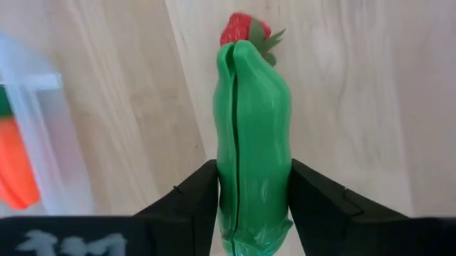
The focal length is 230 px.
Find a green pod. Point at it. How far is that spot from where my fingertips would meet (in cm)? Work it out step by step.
Where the fingertips would meet: pixel (252, 168), depth: about 10.9 cm
Green pod: pixel (252, 96), depth: about 8.7 cm
Forward = object depth - fingertip depth = 8.7 - 10.9 = -2.2 cm
Right of the fingertips: about -0.2 cm
Down from the fingertips: about -3.1 cm
Straight-line distance = sqrt(forward^2 + right^2 + down^2) = sqrt((-2.2)^2 + (-0.2)^2 + (-3.1)^2) = 3.8 cm
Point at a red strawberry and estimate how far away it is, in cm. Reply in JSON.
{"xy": [235, 33], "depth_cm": 14.1}
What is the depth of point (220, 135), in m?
0.10
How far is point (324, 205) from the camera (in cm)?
6.8
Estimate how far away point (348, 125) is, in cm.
17.2
